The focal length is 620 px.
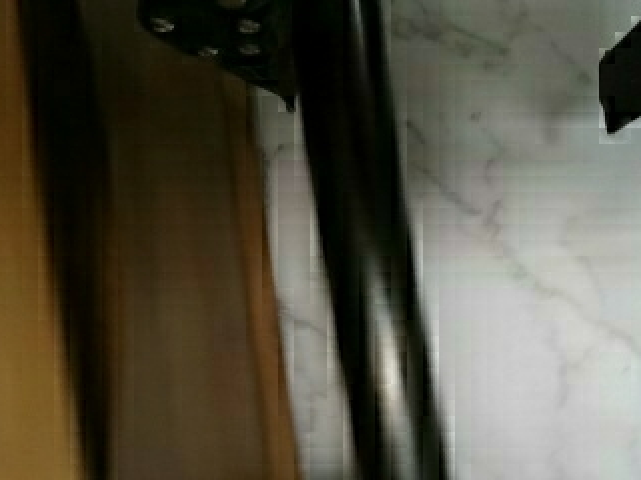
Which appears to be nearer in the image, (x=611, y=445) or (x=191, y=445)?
(x=191, y=445)

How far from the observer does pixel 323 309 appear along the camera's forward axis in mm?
221

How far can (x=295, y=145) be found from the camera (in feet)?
0.73

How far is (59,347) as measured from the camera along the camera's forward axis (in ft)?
0.33

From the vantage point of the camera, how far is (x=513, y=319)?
0.21 meters

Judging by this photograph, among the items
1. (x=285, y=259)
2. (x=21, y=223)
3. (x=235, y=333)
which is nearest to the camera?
(x=21, y=223)

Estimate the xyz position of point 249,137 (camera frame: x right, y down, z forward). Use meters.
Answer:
(-0.025, -0.036, 0.218)

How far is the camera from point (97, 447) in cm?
10.7

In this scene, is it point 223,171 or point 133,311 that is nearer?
point 133,311

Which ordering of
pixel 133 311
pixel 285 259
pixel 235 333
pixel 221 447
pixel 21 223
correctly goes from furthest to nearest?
1. pixel 285 259
2. pixel 235 333
3. pixel 221 447
4. pixel 133 311
5. pixel 21 223

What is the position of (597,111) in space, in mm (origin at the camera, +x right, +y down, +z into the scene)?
(90, -42, 201)

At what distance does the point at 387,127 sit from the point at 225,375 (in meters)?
0.08

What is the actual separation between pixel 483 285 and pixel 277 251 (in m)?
0.07

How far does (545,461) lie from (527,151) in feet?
0.34

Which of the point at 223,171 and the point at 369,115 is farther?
the point at 223,171

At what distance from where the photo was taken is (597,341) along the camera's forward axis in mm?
200

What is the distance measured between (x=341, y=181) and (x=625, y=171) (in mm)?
114

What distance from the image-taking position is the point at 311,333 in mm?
220

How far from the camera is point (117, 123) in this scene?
0.440ft

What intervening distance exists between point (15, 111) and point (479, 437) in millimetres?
172

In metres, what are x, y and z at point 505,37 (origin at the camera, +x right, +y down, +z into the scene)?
(0.063, -0.069, 0.208)

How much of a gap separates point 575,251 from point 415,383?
98 mm

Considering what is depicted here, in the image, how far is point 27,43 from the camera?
0.10 meters
